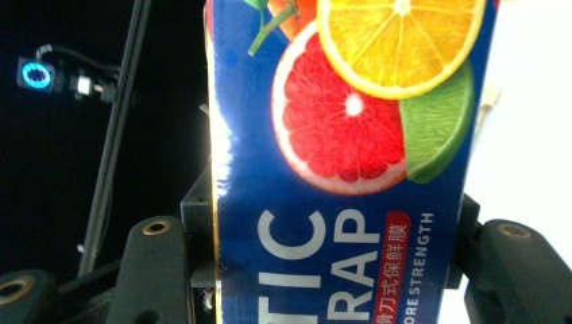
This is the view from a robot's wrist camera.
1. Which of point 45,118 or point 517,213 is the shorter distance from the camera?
point 517,213
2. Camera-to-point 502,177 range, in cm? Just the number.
27.4
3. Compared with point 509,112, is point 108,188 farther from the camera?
yes
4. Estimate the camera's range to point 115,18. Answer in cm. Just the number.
80.6
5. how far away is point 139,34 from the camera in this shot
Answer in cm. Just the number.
82.3
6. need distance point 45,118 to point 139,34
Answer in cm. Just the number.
35.1
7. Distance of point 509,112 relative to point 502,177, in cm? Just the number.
6.4
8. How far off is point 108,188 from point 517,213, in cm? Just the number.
98.9
